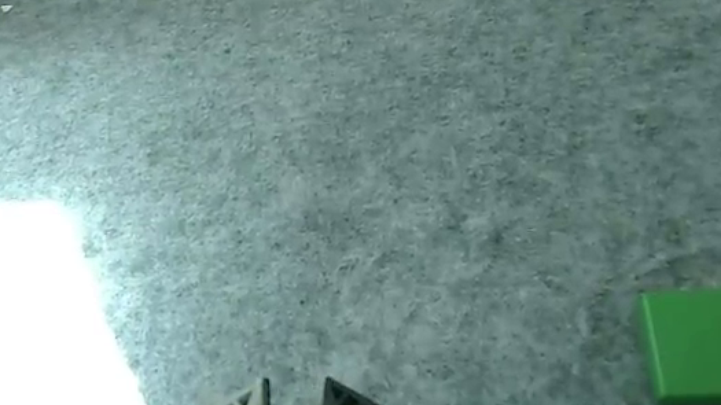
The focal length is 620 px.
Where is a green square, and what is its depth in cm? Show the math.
Position in the image: (709, 345)
Edges: (706, 289), (707, 404)
Size in the image = sqrt((707 - 706)^2 + (404 - 289)^2) = 115 px
Real size: about 3.3 cm
Depth = focal length * real size / size in the image = 620 * 3.3 / 115 = 17.8 cm
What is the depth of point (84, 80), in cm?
30.9
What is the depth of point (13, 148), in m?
0.294
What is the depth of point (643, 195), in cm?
20.8
